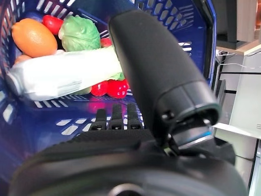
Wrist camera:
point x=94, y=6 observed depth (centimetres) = 27.1
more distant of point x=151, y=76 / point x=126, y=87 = point x=126, y=87
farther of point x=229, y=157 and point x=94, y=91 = point x=94, y=91
